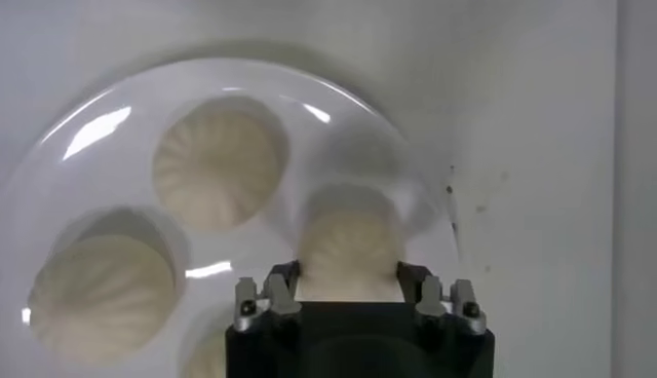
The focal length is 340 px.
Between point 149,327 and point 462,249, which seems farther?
point 462,249

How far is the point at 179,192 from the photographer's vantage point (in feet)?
0.698

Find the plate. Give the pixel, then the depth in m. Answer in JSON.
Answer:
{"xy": [93, 115], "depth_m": 0.218}

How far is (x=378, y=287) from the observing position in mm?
231

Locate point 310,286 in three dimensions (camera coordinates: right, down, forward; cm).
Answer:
(-1.5, 6.3, 23.0)

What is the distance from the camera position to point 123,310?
19.9cm

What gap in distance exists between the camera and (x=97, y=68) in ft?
0.785

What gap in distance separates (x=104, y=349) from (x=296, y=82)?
0.202 m

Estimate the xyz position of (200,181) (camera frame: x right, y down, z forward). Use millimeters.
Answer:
(-82, -7, 211)

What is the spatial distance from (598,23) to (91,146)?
40.7cm

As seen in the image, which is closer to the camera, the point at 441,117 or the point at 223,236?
the point at 223,236

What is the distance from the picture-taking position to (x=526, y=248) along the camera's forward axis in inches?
11.00

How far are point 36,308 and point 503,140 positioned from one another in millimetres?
339

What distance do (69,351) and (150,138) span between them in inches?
5.36

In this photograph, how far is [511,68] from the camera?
0.914 feet

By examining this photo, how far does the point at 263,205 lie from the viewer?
23.4cm

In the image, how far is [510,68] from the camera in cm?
27.9
